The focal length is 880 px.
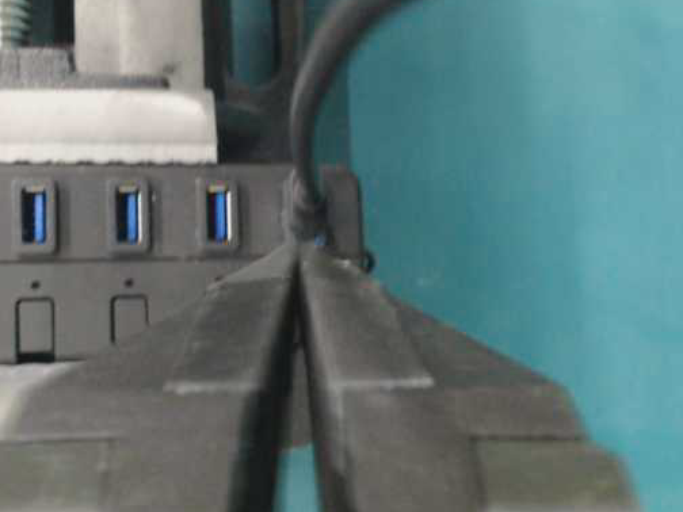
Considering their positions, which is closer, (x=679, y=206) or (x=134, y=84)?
(x=134, y=84)

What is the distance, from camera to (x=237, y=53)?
269 millimetres

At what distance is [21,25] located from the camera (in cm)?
21.3

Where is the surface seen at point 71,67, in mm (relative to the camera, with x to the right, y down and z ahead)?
(-66, -46, 212)

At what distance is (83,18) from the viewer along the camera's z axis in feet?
0.752

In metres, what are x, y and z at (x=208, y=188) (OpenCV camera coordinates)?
(-0.031, -0.016, 0.207)

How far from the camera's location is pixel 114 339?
19.9 centimetres

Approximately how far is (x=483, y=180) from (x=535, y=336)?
52mm

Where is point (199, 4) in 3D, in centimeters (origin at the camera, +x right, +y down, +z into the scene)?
(-3.8, -6.8, 23.6)

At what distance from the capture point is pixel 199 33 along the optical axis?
23.5 centimetres

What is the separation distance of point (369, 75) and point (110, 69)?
0.085 meters

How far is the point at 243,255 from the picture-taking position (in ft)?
0.679

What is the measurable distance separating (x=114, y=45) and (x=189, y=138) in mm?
43

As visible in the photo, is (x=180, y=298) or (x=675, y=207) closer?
(x=180, y=298)

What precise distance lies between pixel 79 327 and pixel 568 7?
19.4cm

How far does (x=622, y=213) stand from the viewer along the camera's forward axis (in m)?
0.293

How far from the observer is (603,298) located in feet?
0.947

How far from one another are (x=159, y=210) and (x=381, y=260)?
8.8 cm

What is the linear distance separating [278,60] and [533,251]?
101mm

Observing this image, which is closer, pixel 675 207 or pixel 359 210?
pixel 359 210

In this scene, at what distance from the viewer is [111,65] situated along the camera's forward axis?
0.752 ft
